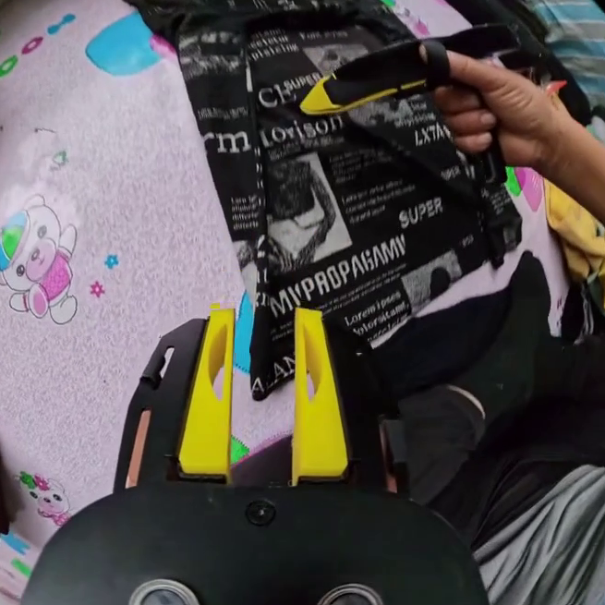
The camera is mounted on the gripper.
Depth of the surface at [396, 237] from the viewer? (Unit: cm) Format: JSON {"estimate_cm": 32.5}
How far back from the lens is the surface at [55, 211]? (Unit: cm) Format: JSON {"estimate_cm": 20.9}
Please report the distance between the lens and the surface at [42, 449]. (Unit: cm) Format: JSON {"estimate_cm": 22.4}
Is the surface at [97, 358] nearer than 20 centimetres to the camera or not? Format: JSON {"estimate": false}
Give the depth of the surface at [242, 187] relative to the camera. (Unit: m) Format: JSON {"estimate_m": 0.269}
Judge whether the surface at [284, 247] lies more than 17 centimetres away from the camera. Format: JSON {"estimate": true}
